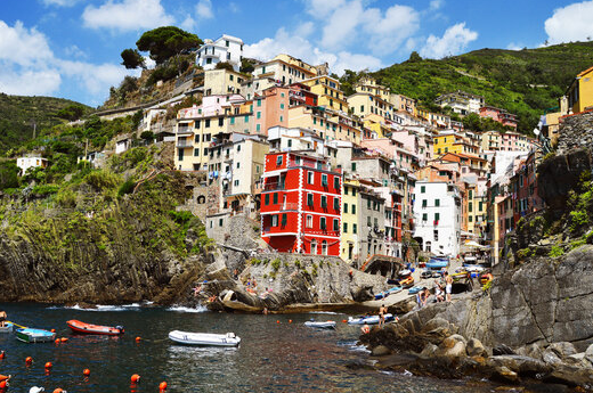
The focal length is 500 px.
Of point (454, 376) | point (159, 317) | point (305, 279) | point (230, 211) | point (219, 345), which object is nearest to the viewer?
point (454, 376)

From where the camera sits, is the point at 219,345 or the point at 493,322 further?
the point at 219,345

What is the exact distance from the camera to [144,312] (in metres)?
54.9

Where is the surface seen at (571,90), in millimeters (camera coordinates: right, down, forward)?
(22106, -8511, 40529)

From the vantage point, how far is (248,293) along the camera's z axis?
5721 centimetres

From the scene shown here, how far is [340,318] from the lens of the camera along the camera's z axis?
53.5 m

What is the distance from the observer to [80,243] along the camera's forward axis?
68.1m

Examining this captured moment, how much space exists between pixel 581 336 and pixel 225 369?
19.1m

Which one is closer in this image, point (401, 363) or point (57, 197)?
point (401, 363)

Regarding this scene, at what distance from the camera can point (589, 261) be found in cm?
2693

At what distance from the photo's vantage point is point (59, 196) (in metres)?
78.1

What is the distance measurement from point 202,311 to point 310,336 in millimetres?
20264

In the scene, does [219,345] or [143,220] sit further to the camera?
[143,220]

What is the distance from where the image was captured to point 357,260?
229 feet

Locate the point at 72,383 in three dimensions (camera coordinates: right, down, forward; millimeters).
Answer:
(-10912, 9106, 24402)

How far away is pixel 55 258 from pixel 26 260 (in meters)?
3.40

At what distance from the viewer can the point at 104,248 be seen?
6788 centimetres

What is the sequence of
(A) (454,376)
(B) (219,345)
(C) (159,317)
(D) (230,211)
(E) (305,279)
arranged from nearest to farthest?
(A) (454,376) → (B) (219,345) → (C) (159,317) → (E) (305,279) → (D) (230,211)

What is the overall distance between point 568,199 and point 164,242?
51.7 meters

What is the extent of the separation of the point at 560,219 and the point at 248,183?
4480 cm

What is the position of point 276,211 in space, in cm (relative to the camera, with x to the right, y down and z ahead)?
(-263, 196, 6617)

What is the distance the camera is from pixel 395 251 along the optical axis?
77.6m

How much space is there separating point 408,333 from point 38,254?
2079 inches
